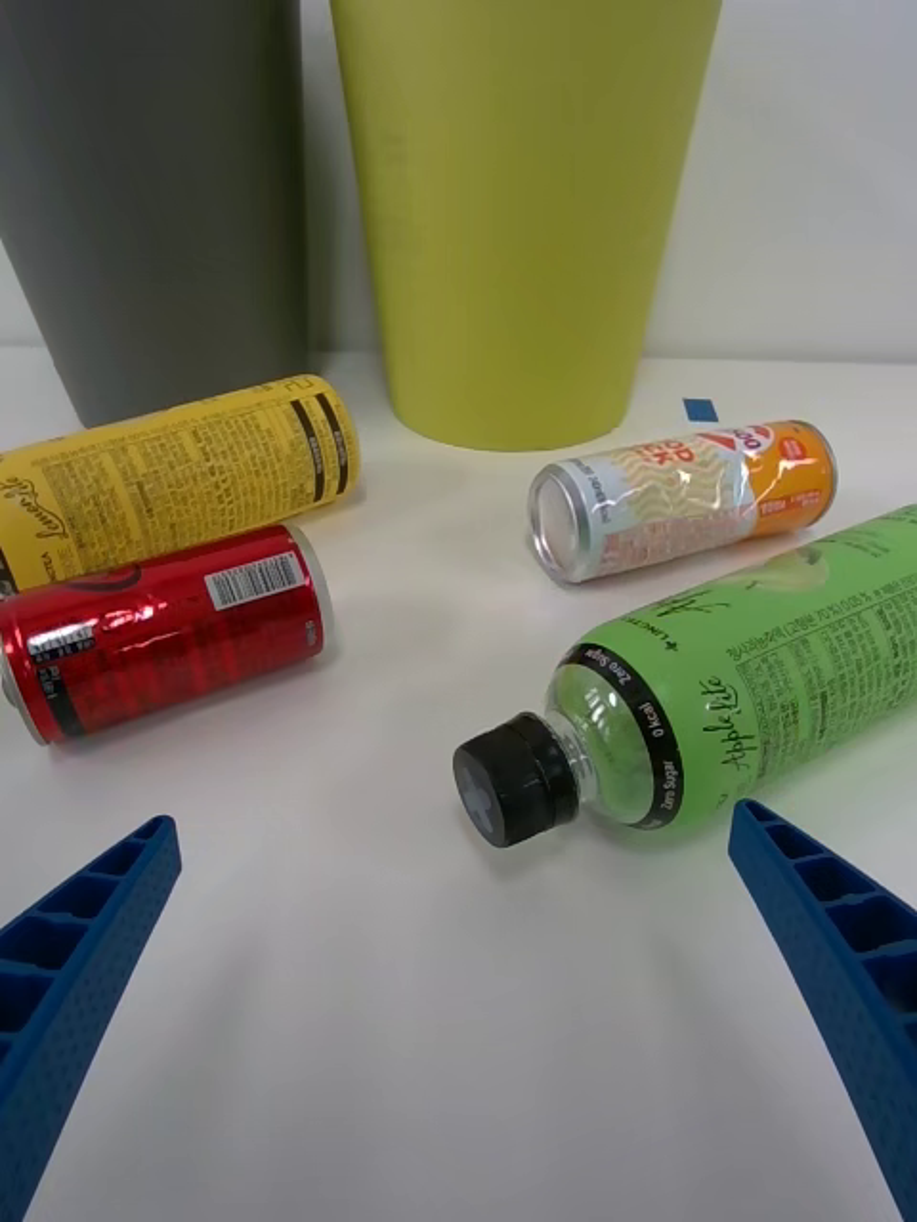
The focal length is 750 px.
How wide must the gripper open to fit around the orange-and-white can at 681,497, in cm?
5.1 centimeters
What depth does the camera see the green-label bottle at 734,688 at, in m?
0.199 meters
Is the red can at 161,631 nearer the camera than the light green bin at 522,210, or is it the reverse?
The red can
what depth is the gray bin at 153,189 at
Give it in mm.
355 millimeters
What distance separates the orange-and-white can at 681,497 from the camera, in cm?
31.4 centimeters
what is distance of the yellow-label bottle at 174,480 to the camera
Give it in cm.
32.2 centimeters
